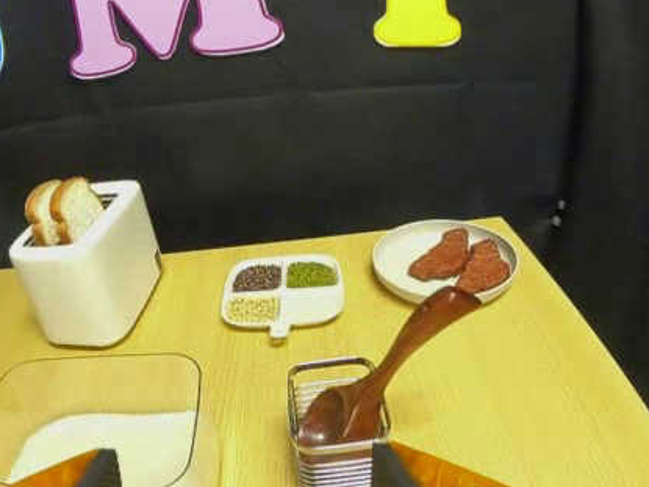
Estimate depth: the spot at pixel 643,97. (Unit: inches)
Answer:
29.3
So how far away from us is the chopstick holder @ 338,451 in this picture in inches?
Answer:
13.6
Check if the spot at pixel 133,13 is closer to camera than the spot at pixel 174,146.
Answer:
Yes
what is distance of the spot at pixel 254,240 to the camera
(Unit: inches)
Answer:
35.4
